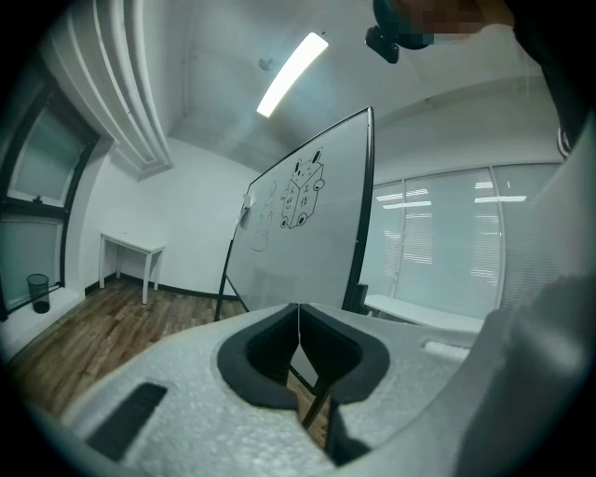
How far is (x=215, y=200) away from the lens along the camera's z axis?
2216 millimetres

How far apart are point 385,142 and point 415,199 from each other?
4.238ft

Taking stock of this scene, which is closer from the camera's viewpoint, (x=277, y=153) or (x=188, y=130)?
(x=188, y=130)

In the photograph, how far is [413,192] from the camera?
150.4 cm

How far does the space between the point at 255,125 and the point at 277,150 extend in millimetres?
740

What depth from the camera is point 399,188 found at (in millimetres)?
1673

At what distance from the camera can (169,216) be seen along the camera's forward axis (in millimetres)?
1803

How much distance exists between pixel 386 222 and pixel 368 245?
414 millimetres

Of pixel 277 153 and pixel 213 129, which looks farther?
pixel 277 153

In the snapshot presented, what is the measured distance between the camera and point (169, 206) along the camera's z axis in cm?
179.4

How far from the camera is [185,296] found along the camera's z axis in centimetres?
190.5

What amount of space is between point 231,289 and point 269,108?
295.3 cm

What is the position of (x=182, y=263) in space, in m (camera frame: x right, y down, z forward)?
(-1.950, 0.446, 1.939)

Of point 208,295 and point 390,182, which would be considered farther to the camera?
point 208,295

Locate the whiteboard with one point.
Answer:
(298,232)

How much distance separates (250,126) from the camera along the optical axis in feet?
8.170

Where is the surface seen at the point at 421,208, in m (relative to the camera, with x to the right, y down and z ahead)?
(1.513, -0.351, 1.396)

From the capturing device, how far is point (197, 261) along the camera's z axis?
2.089 m
